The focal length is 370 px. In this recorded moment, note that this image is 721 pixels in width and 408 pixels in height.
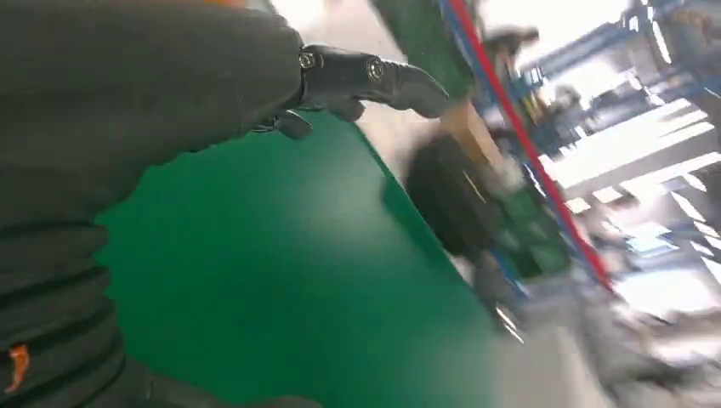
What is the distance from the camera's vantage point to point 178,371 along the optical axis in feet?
0.88

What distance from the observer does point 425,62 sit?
2270mm

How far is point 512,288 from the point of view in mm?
2298
